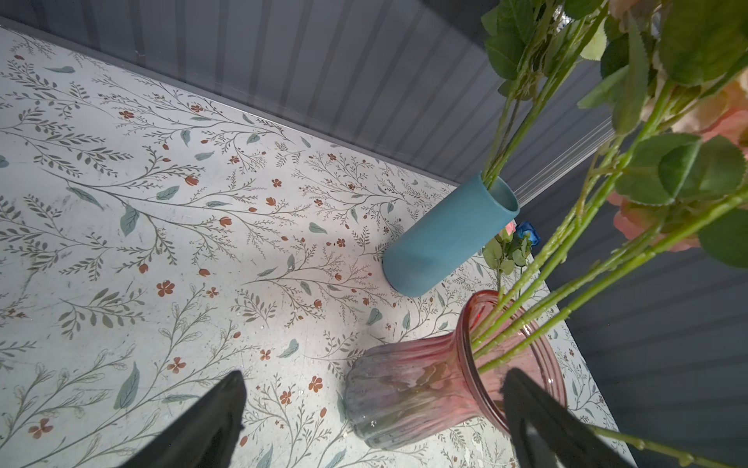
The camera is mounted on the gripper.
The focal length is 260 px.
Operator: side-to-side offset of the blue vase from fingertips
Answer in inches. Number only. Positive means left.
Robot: -3.8
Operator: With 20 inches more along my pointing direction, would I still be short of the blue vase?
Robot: No.
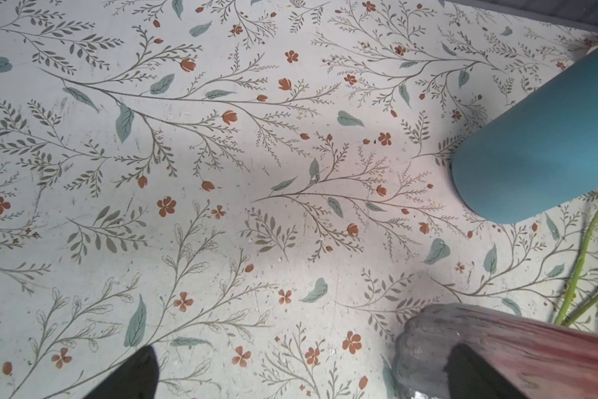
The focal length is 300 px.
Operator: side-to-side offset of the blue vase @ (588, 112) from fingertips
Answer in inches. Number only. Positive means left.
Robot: -7.8
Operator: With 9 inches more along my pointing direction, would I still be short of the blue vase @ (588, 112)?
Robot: No.
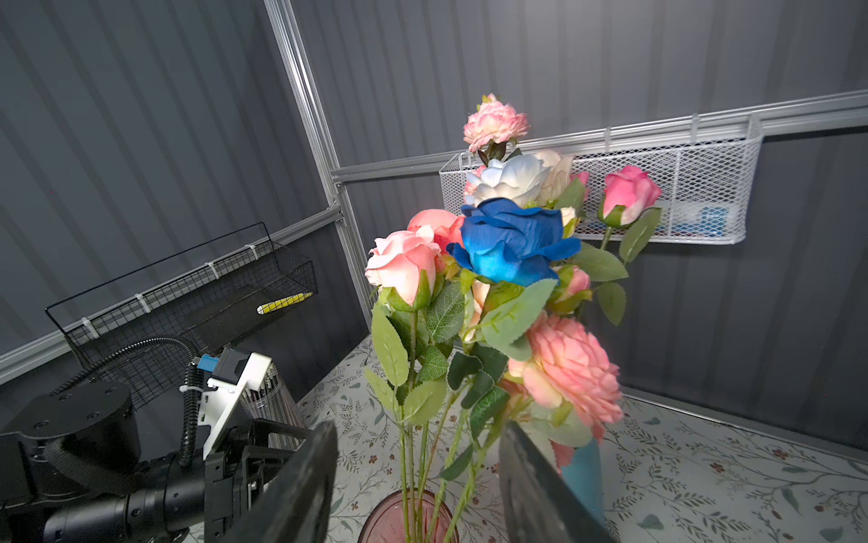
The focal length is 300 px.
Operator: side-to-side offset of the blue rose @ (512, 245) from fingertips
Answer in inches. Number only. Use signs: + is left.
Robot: -2.0
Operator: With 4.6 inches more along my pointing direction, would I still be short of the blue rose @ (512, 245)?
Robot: No.
